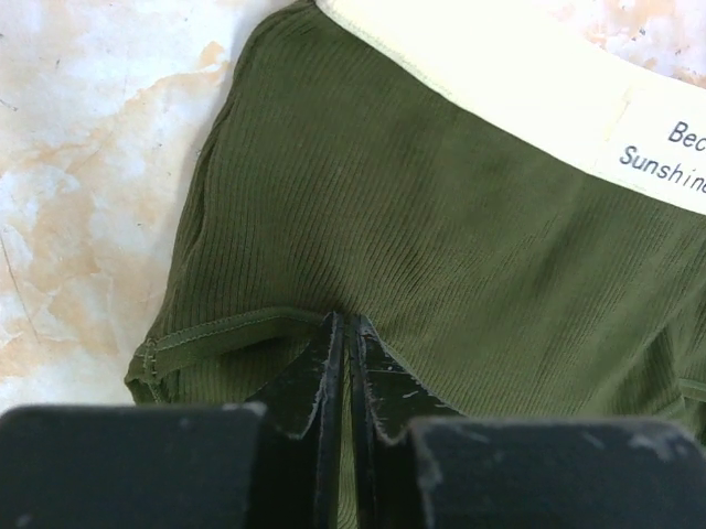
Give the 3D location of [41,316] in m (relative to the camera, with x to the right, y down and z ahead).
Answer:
(-0.081, 0.014, 0.121)

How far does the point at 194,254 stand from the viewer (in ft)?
0.417

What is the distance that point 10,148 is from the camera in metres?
0.111

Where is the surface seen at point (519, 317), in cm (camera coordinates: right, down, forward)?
(6.1, 2.0, 17.6)

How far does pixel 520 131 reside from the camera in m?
0.161

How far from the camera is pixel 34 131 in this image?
112 mm

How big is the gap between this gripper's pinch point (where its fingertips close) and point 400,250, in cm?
2.9

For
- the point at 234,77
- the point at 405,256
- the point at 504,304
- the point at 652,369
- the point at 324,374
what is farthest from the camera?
the point at 652,369

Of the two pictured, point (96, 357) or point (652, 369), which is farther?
point (652, 369)

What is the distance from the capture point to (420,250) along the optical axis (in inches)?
6.03

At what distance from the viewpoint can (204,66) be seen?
12.4 centimetres

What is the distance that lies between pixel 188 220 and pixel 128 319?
32 millimetres

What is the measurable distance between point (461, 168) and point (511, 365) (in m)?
0.077

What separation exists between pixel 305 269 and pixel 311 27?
0.069 meters

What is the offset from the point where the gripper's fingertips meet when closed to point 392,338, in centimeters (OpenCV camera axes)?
(1.5, 0.5, 0.9)

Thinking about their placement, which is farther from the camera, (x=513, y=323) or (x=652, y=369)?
(x=652, y=369)

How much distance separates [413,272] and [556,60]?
0.283ft

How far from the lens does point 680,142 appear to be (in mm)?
168

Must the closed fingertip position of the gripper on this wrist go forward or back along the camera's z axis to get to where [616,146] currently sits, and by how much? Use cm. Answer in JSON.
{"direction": "forward", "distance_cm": 1.9}

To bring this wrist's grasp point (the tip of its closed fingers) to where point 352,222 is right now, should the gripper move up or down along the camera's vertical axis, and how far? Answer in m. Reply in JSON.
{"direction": "up", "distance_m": 0.032}

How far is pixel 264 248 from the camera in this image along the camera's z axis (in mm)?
136

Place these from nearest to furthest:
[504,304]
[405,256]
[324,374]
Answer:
[324,374]
[405,256]
[504,304]

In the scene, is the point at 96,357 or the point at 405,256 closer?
the point at 96,357

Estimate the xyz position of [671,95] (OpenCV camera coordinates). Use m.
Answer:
(0.110, -0.059, 0.165)

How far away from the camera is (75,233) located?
0.395 ft

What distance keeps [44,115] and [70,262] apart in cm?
3.7

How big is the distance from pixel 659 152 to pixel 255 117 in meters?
0.141
